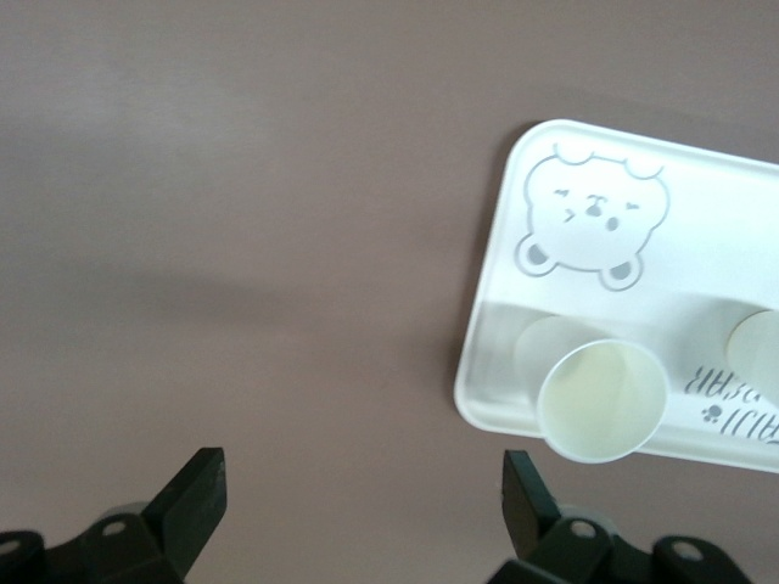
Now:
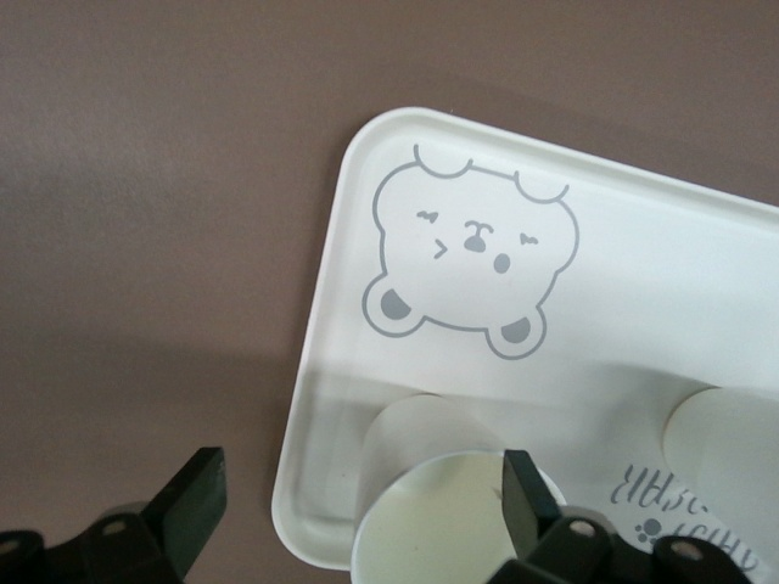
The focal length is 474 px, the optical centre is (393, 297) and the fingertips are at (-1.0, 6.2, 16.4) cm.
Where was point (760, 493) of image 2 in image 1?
out of view
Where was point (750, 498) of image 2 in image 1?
out of view
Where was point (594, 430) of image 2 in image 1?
[674, 341]
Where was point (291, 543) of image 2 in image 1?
[469, 414]
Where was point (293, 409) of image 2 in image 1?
[472, 326]
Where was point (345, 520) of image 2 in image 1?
[499, 400]
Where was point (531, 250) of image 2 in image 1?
[633, 213]
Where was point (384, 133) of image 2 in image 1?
[535, 137]
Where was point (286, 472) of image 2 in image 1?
[463, 370]
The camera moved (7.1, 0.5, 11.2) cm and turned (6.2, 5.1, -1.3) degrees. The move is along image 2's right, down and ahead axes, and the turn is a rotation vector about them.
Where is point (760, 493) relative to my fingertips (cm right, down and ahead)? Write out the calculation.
In image 1: out of view, so can't triangulate
Depth ≈ 19.0 cm
Right of the camera ≈ 14.9 cm
Down from the camera ≈ 8.0 cm
From the fingertips = (right, down, depth) - fingertips = (14.9, 8.0, 19.0) - (-1.0, 6.2, 16.4) = (15.9, 1.8, 2.6) cm
Between the fingers? no
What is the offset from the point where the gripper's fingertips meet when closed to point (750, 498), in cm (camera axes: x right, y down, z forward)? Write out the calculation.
In image 1: out of view, so can't triangulate
Depth ≈ 19.5 cm
Right of the camera ≈ 14.9 cm
Down from the camera ≈ 8.4 cm
From the fingertips = (right, down, depth) - fingertips = (14.9, 8.4, 19.5) - (-1.0, 6.2, 16.4) = (15.9, 2.2, 3.1) cm
Between the fingers? no
